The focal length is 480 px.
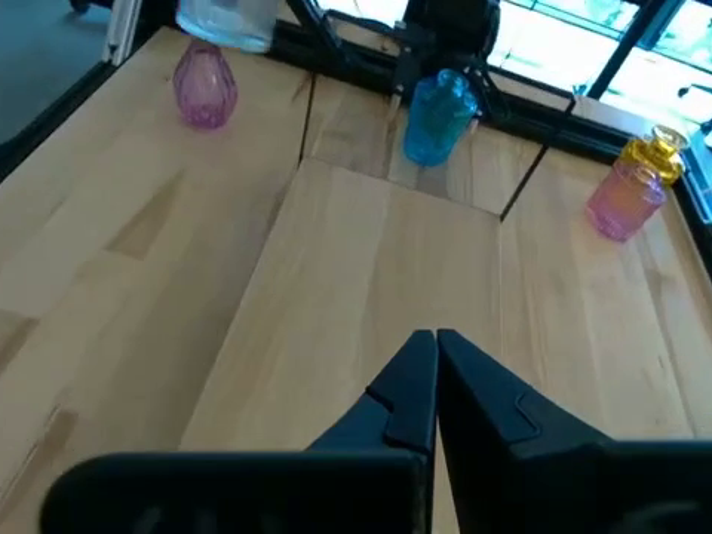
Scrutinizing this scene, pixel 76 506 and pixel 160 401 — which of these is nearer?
pixel 76 506

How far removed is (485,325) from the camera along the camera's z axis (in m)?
0.375

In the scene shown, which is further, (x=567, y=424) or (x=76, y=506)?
(x=567, y=424)

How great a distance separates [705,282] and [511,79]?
0.399 meters

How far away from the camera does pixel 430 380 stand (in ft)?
0.255

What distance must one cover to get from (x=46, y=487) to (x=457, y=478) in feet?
0.973

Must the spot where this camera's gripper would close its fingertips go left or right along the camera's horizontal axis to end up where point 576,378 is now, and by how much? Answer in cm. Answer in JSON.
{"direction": "right", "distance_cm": 17.8}

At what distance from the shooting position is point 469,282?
40.0 centimetres

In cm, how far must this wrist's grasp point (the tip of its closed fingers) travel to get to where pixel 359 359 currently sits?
23.0

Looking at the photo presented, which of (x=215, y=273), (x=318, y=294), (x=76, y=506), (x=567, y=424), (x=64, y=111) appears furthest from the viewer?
(x=64, y=111)

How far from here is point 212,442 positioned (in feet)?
0.919

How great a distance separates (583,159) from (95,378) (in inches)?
24.89

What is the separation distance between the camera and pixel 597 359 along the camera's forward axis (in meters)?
0.436

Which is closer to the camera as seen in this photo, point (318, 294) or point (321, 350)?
point (321, 350)

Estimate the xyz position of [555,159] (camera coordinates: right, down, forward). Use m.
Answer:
(0.273, -0.147, 0.642)

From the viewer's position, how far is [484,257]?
1.387 ft

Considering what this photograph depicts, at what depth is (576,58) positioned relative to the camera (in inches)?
115.79

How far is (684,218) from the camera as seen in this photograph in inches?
24.45

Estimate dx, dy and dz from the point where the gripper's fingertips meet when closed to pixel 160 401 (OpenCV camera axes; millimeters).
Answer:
(-148, 71, 225)

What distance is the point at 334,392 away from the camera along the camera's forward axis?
0.315m

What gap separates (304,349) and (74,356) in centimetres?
15.6

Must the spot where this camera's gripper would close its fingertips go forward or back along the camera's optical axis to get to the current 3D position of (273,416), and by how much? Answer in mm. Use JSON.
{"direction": "forward", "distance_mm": 188}

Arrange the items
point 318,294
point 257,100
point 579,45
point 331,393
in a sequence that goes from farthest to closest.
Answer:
1. point 579,45
2. point 257,100
3. point 318,294
4. point 331,393

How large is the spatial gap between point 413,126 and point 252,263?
0.250 meters

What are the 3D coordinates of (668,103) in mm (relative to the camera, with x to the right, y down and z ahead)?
(2034, -1069, 2998)

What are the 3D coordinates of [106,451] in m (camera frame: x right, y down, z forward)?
(-0.153, 0.113, 0.307)

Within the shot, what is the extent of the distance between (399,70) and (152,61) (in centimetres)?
29.7
